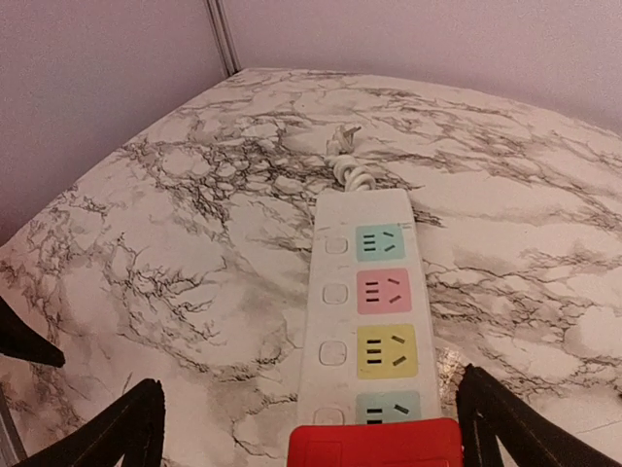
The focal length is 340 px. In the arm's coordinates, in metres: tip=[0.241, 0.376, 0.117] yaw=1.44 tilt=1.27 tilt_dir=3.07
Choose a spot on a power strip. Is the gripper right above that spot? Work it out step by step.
Power strip: at (367, 355)
Where the gripper would land: (316, 416)
Offset right in the picture ≈ 0.022 m
Offset up in the picture ≈ 0.048 m
Picture right, in the arm's axes = (cos(yaw), sin(yaw)) = (cos(1.44), sin(1.44)) = (0.130, 0.991)
Picture up, in the arm's axes = (-sin(yaw), cos(yaw)) = (-0.991, 0.130)
Move = offset right × picture right + offset up × picture up = 0.022 × (0.130, 0.991) + 0.048 × (-0.991, 0.130) = (-0.045, 0.028) m
New position = tip + move = (0.241, 0.376) + (-0.045, 0.028) = (0.196, 0.404) m
Distance to move = √((-0.045)² + 0.028²) = 0.053 m
Lined up (within 0.02 m)? 0.053 ≥ 0.02, so no
